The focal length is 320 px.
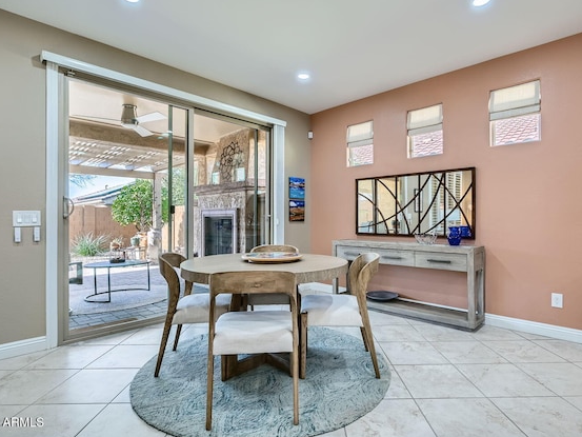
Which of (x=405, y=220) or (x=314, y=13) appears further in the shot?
(x=405, y=220)

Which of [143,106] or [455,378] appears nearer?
[455,378]

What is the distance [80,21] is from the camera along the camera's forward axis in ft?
8.76

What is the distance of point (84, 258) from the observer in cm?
341

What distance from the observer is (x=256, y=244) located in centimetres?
450

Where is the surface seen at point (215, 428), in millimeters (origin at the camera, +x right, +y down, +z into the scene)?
(-381, 1063, 1642)

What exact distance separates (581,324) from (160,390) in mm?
3396

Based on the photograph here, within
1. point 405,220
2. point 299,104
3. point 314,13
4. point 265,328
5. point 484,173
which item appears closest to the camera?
point 265,328

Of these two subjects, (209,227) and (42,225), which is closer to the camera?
(42,225)

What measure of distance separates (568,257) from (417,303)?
1.51m

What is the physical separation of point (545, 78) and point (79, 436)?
4305 mm

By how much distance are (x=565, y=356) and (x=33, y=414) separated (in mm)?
3596

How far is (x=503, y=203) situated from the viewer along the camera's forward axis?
3077 millimetres

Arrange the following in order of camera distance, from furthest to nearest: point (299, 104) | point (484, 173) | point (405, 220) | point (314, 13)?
point (299, 104) → point (405, 220) → point (484, 173) → point (314, 13)

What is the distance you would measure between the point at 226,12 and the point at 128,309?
3233mm

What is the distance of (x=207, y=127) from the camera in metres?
3.97

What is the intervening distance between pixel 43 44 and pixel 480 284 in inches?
178

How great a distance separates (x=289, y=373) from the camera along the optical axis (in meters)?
2.20

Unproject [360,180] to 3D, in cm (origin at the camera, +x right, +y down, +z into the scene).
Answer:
(95, -51, 427)

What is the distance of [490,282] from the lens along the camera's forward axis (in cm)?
317

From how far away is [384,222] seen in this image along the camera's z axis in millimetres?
3992

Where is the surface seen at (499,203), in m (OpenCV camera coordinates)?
(2.10, -0.15, 3.11)

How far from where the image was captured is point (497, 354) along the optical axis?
246cm
